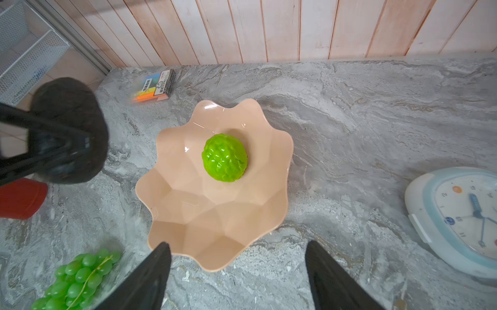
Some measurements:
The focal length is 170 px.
The camera defines the axes x right, y down, z forward. What's the position of the bright green bumpy ball relative to it in mm?
[-19, 4, 257]
